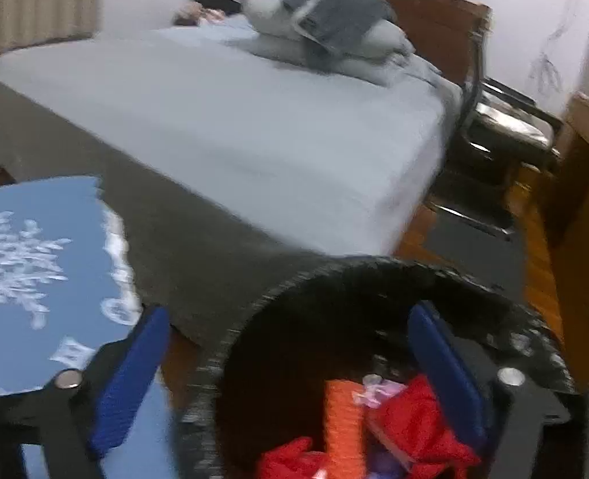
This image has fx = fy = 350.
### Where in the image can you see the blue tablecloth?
x=19, y=336

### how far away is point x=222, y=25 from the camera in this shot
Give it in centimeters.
203.9

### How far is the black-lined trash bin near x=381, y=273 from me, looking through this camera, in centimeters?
35.5

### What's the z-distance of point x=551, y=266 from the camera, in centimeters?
136.0

